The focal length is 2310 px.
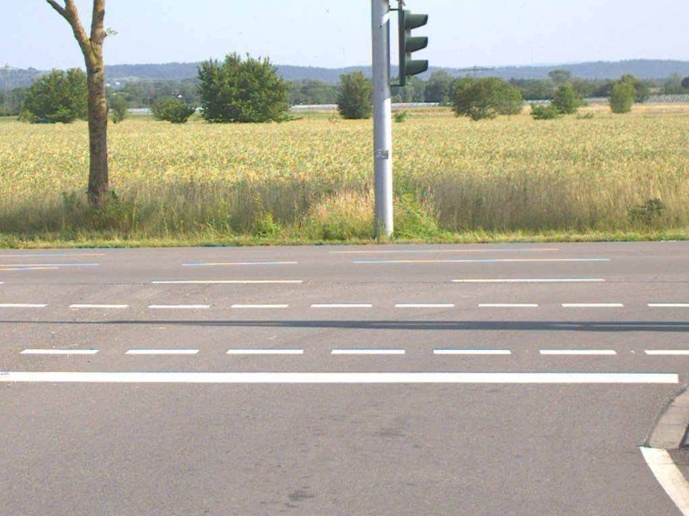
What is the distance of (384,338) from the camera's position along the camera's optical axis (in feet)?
54.1

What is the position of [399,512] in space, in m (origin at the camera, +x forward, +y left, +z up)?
(9.34, -0.22, -1.02)

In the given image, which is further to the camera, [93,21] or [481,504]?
[93,21]

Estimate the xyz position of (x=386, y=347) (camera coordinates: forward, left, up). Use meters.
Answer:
(16.00, -0.29, -0.62)

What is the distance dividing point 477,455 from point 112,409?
2615 mm

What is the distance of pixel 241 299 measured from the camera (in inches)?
807

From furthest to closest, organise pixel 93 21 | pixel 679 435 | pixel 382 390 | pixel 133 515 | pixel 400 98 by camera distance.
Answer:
pixel 93 21 > pixel 400 98 > pixel 382 390 > pixel 679 435 > pixel 133 515

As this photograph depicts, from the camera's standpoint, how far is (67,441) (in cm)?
1130

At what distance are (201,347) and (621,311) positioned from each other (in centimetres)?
444

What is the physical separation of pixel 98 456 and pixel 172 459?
0.35 m

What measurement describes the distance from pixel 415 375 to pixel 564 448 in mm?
3030

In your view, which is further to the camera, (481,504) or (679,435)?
(679,435)

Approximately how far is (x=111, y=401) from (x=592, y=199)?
113ft

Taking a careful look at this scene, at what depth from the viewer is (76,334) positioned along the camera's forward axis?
16.9 meters

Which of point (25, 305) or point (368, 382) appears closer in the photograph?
point (368, 382)

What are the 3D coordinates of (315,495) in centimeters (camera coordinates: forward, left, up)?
(973, 12, -99)

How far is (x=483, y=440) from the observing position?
447 inches

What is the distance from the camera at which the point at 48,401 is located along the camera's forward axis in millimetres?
12841

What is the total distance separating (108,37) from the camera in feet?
142

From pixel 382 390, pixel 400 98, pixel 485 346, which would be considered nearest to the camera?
pixel 382 390

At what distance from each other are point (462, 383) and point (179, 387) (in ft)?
5.49

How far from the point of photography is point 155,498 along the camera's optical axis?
971 centimetres

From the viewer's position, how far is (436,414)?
1219 cm
